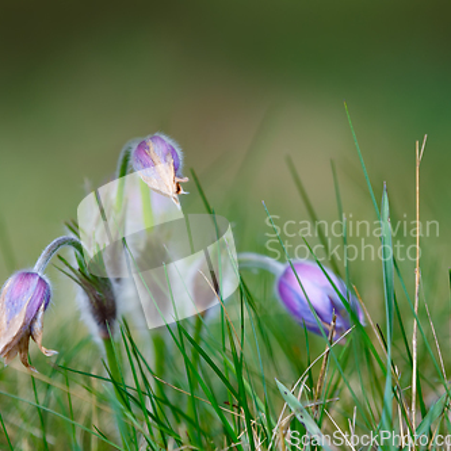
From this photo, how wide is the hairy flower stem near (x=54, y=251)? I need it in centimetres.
0.4 cm

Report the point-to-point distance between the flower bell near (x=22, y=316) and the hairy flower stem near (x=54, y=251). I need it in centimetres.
2.5 cm

